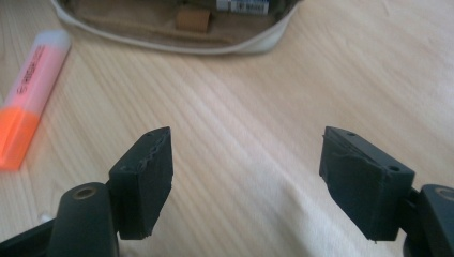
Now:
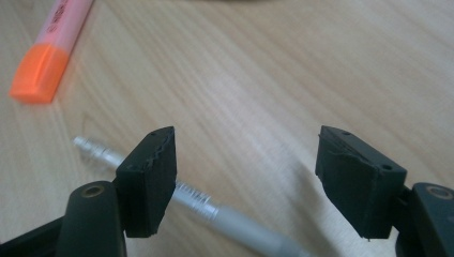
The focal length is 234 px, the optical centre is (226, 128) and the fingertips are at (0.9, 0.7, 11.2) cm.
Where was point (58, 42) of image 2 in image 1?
[28, 104]
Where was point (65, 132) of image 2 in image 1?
[33, 204]
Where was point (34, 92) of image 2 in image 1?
[0, 163]
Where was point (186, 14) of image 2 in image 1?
[160, 70]
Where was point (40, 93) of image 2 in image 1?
[7, 162]
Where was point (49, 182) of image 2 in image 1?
out of view
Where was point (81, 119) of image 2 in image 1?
[50, 189]
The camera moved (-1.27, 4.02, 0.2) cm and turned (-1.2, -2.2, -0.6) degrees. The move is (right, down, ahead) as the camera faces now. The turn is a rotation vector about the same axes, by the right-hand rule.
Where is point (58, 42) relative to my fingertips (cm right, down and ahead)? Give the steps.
Same point in image 1: (28, 104)
Lens distortion: small
Without the rotation = (28, 104) rotated by (1.2, 2.2, 0.6) degrees = (43, 98)
Parallax in y = 98 - 42 = 56 px
Pixels from centre = 98 - 128 = -30 px
Depth = (focal length * move down - pixels from centre * move ahead) / parallax = (234 * 4.02 - (-30) * 0.2) / 56 = (940.68 - (-6)) / 56 = 946.68 / 56 = 16.9 cm
Right of the camera ≈ -12.3 cm
Down from the camera ≈ -6.3 cm
From the fingertips = (right, down, depth) - fingertips = (-12.3, -6.3, 16.9) - (0.9, 0.7, 11.2) = (-13.2, -7.0, 5.7) cm
Is that point where the fingertips would close? no
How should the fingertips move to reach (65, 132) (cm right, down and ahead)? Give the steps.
Same point in image 1: (33, 204)
Lens distortion: small
Without the rotation = (33, 204) rotated by (1.2, 2.2, 0.6) degrees = (48, 195)
Parallax in y = 195 - 132 = 63 px
Pixels from centre = 195 - 128 = 67 px
Depth = (focal length * move down - pixels from centre * move ahead) / parallax = (234 * 4.02 - 67 * 0.2) / 63 = (940.68 - 13.4) / 63 = 927.28 / 63 = 14.7 cm
Right of the camera = (x - centre x) * depth / focal length = (65 - 226) * 14.7 / 234 = -10.1 cm
Down from the camera = (y - centre y) * depth / focal length = (132 - 128) * 14.7 / 234 = 0.3 cm
From the fingertips = (right, down, depth) - fingertips = (-10.1, 0.3, 14.7) - (0.9, 0.7, 11.2) = (-11.0, -0.4, 3.5) cm
Is that point where the fingertips would close? no
